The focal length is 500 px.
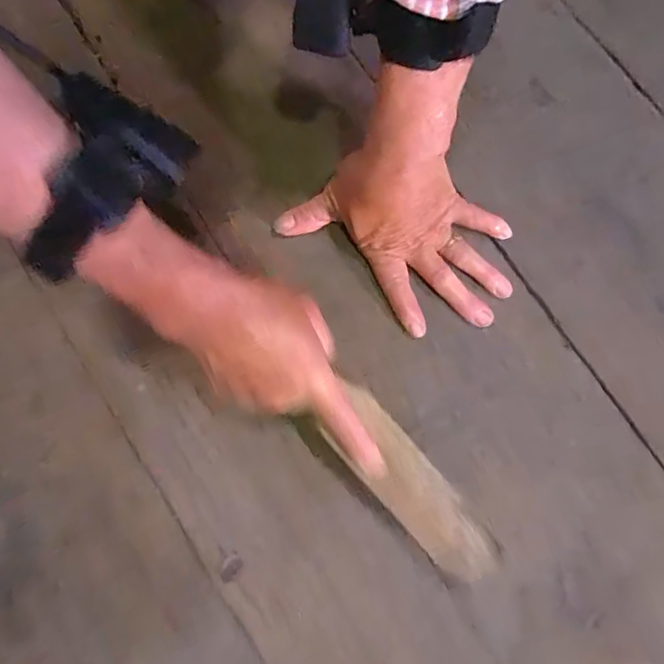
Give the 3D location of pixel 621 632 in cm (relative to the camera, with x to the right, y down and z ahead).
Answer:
(19.0, 19.7, 32.8)

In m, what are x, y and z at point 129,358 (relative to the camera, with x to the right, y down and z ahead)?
(-0.144, 0.018, 0.358)

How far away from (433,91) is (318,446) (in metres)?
0.232

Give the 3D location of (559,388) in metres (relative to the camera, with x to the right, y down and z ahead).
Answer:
(0.164, 0.041, 0.357)

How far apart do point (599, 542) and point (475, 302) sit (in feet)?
0.599

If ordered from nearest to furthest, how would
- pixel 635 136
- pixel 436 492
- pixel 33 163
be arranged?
pixel 33 163, pixel 436 492, pixel 635 136

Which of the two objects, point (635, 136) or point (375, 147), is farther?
point (635, 136)

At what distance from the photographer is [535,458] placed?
0.347 meters

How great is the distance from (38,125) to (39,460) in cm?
23.2

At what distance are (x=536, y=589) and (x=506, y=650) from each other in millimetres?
43

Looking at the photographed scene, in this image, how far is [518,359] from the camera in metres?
0.361

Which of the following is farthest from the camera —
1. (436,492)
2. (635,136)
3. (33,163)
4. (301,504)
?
(635,136)

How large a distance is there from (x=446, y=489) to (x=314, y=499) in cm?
9.2

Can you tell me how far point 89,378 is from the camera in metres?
0.359

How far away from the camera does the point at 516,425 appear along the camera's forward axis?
351 mm

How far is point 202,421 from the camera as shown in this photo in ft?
1.154

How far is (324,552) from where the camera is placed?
0.344 meters

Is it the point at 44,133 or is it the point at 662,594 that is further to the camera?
the point at 662,594

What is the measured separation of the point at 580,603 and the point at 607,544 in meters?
0.043

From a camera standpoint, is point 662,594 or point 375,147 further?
point 662,594

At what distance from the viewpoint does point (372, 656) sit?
335 mm

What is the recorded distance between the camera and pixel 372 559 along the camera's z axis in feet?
1.119

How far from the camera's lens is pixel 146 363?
0.357m
